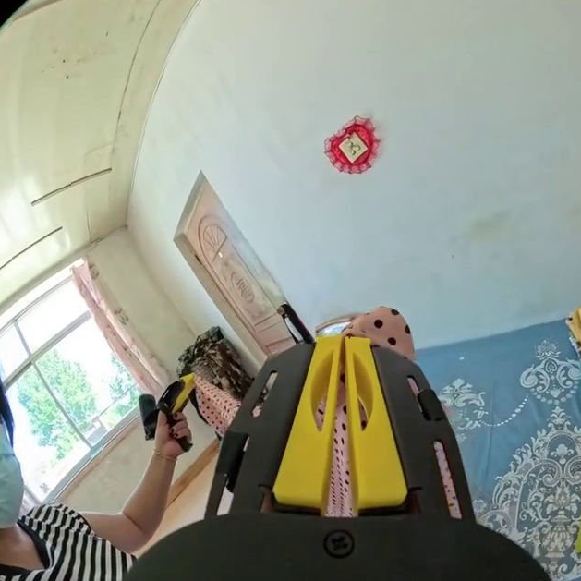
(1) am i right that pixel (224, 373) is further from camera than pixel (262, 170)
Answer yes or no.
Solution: Yes.
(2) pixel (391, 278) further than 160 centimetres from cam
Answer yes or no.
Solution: No.
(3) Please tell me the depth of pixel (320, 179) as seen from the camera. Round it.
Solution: ~119 centimetres.
